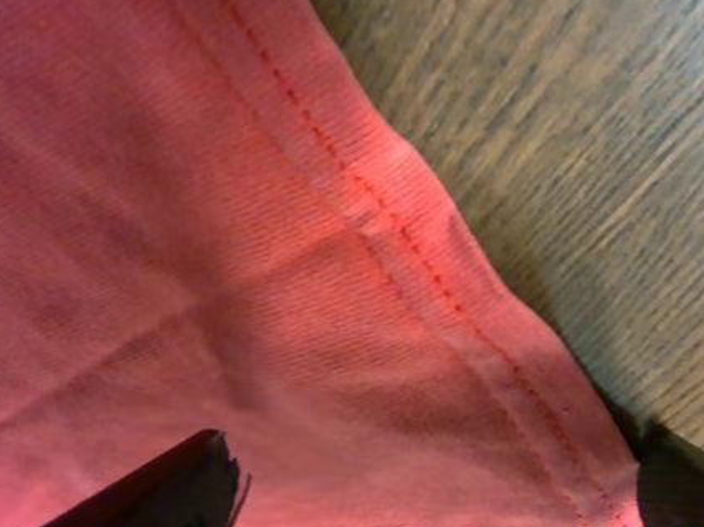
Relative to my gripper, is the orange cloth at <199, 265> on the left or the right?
Left.

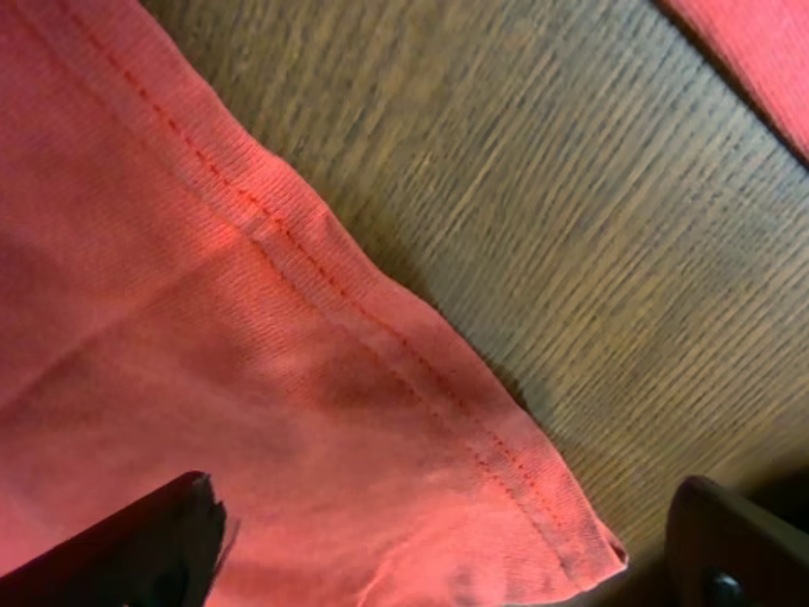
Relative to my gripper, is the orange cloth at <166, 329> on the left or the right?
Left.

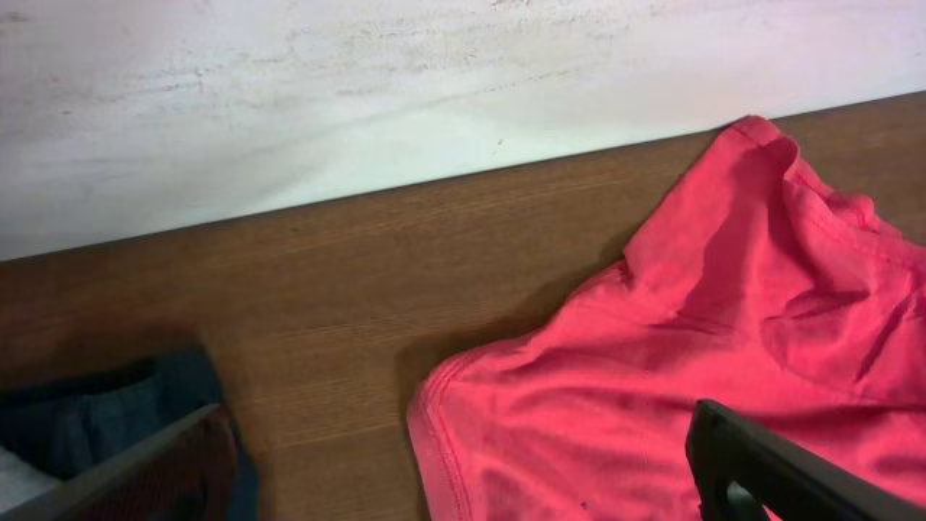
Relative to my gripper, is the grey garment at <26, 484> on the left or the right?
Left.

